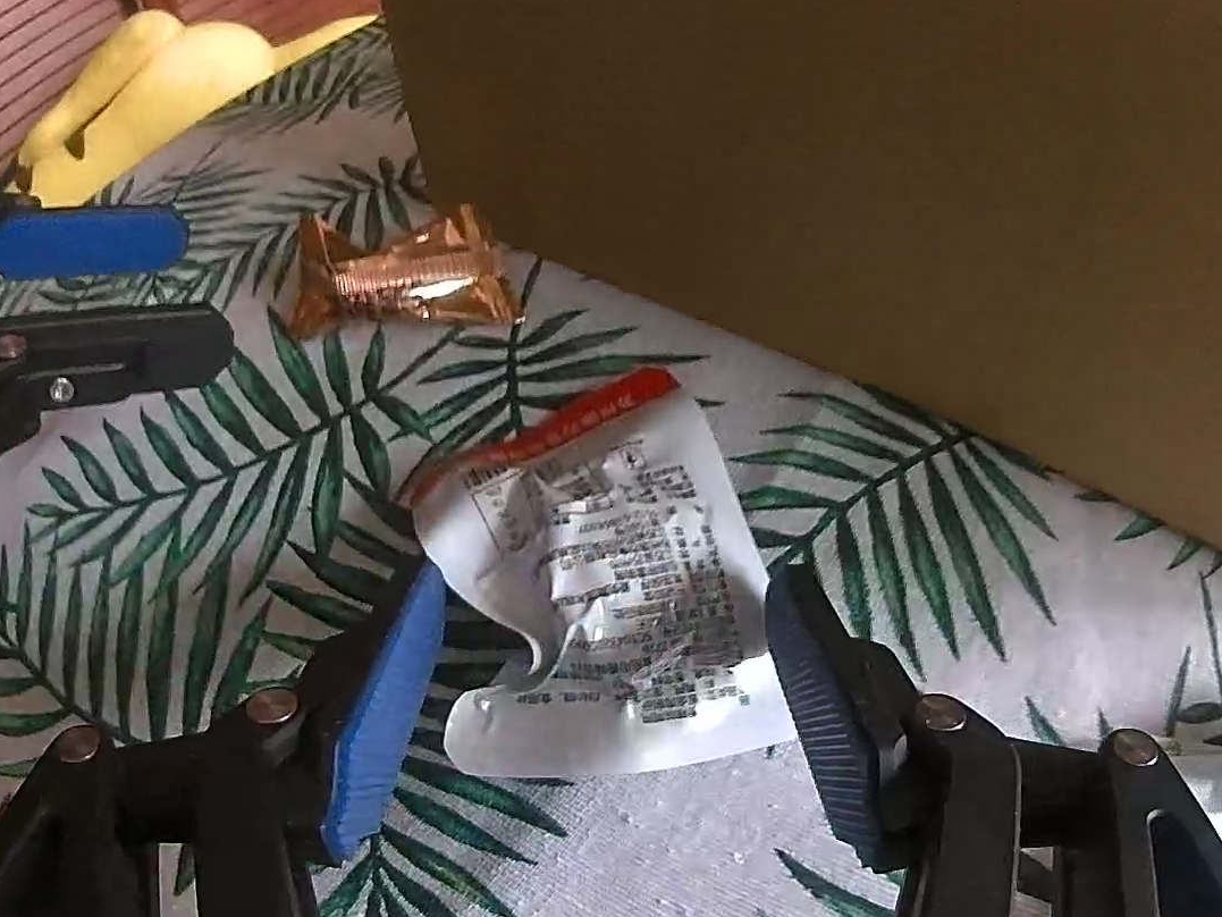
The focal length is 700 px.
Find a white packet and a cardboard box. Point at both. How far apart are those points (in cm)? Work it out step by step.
White packet: pixel (600, 532), depth ≈ 12.1 cm
Cardboard box: pixel (953, 118), depth ≈ 10.1 cm
Difference across the image ≈ 9.3 cm
Depth difference = 12.1 − 10.1 = 2.0 cm
Straight-line distance = √(difference across the image² + depth difference²) = √(9.3² + 2.0²) = 9.5 cm
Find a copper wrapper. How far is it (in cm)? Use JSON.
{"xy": [443, 271], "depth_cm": 18.0}
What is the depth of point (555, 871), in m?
0.100
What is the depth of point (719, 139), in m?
0.135
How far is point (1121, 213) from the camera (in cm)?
9.2
